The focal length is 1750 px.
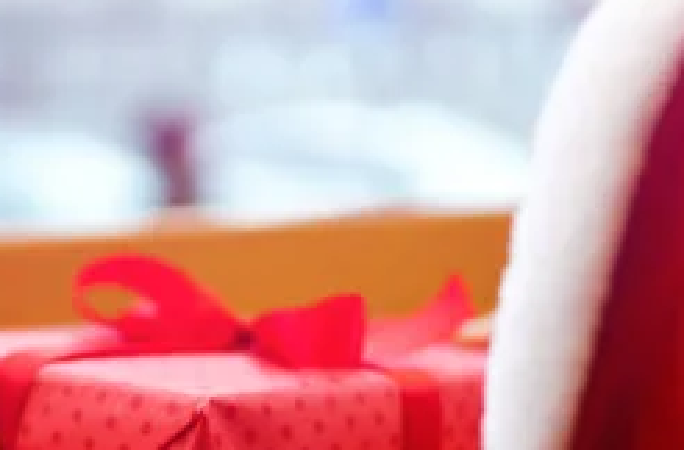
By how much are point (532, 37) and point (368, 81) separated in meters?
0.14

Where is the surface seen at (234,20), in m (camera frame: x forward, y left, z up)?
(1.14, 0.07, 0.13)

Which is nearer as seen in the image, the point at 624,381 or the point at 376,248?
the point at 624,381

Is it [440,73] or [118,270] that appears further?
[440,73]

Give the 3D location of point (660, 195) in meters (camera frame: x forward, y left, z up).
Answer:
(0.44, -0.08, 0.01)

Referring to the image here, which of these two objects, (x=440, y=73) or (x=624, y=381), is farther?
(x=440, y=73)

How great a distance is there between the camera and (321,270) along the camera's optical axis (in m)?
1.11

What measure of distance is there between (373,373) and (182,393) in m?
0.11

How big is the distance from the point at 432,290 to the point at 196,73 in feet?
0.69

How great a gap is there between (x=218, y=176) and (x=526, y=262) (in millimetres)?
694

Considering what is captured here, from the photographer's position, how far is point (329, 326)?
678 mm

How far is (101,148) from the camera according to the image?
1090mm

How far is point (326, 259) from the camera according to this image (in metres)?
1.11

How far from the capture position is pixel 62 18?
3.52 feet

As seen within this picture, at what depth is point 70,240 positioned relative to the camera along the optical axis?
39.9 inches

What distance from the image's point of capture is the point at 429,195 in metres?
1.23

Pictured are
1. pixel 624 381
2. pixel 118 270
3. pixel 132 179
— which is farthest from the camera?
pixel 132 179

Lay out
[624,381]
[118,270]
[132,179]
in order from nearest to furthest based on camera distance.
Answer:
[624,381] → [118,270] → [132,179]

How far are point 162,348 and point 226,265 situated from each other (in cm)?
37

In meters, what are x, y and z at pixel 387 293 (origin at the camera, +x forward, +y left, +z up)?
(1.14, -0.03, -0.04)

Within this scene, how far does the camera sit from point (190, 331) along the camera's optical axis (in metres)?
0.71

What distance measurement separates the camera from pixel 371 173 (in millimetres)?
1205

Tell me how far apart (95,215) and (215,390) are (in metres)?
0.50
